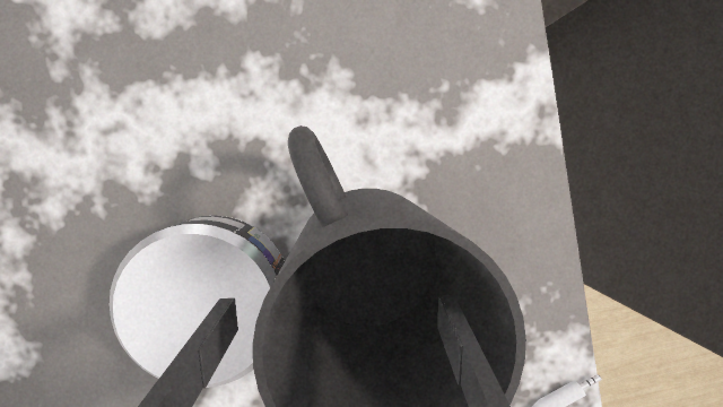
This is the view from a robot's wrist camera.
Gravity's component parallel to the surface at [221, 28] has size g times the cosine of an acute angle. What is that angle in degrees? ~90 deg
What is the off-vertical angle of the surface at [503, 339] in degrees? ~0 deg
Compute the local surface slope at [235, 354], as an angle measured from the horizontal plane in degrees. ~0 deg
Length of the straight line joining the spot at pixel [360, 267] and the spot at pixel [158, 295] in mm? ~104 millimeters
